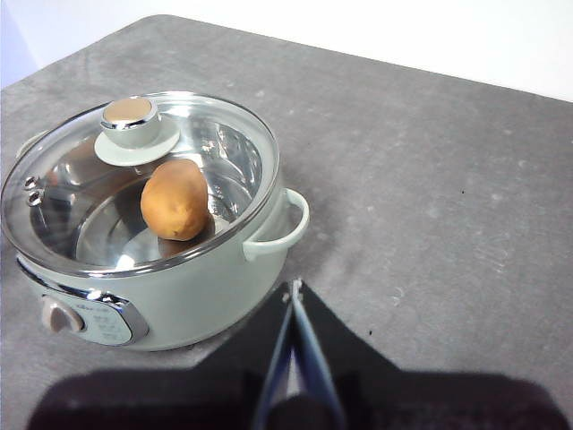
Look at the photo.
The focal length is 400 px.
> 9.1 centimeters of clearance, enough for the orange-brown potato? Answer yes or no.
yes
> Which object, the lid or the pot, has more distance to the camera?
the lid
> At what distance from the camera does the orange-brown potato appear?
38.2 centimeters
